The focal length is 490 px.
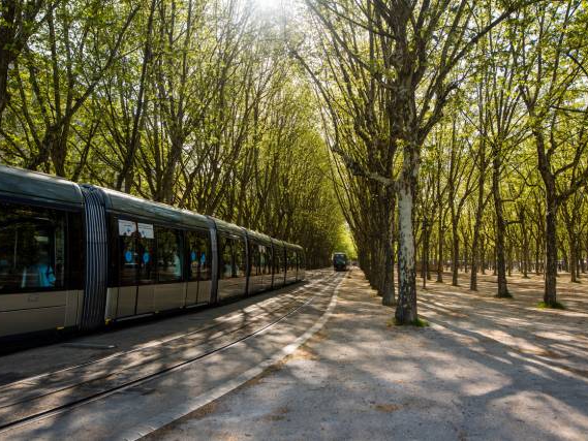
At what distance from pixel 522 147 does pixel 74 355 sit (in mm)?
23299

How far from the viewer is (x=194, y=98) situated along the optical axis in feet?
55.2

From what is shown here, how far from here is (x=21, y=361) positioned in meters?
7.16

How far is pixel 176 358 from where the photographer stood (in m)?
7.49

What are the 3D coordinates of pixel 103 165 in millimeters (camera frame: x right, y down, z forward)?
(-9199, -2650, 23343)

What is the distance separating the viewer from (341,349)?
8434mm

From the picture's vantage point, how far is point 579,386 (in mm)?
5994

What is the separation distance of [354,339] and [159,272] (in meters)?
5.09

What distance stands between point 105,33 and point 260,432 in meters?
14.5

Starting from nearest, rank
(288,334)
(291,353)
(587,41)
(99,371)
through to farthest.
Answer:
(99,371), (291,353), (288,334), (587,41)

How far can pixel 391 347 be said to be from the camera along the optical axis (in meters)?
8.67

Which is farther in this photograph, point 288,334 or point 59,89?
point 59,89

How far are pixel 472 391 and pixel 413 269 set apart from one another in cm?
581

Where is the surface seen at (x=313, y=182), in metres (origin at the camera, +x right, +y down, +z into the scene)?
(1.71, -3.34, 42.37)

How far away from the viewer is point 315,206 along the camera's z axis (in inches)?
1847

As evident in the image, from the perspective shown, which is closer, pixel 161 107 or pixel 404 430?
pixel 404 430

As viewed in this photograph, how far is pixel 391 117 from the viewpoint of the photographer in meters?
12.0

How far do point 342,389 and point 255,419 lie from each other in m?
1.46

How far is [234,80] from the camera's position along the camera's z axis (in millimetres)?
19640

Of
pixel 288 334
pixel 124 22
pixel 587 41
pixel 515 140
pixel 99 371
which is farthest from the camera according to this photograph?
pixel 515 140

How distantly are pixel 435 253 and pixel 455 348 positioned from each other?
62056 mm

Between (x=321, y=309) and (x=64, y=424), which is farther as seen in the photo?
(x=321, y=309)

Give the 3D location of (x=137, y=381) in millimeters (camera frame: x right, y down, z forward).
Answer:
(-1964, 2029, 6079)
